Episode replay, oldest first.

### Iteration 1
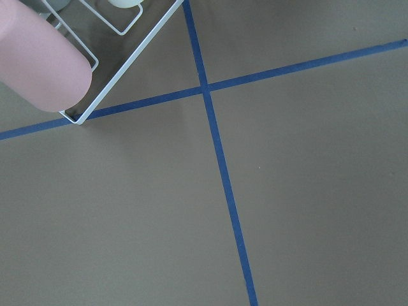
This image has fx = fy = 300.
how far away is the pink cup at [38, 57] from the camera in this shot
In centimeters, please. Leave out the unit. 26.4
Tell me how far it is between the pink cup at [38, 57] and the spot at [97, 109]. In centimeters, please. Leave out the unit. 12.7
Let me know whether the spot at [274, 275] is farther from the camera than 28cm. Yes

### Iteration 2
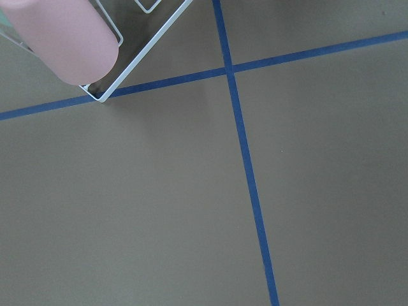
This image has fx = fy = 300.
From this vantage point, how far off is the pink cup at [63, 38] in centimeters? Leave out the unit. 26.6
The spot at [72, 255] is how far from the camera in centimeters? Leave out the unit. 38.2
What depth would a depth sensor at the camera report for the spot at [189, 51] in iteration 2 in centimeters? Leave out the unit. 38.3
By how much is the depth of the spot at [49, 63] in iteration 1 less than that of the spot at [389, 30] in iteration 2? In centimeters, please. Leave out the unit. 9.7
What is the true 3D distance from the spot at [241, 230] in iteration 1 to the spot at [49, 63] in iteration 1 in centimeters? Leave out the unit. 28.3
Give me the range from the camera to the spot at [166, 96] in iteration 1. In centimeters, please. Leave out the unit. 38.5
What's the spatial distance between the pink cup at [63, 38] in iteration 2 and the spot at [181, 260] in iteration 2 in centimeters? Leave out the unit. 28.0
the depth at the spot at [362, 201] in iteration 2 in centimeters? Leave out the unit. 36.8
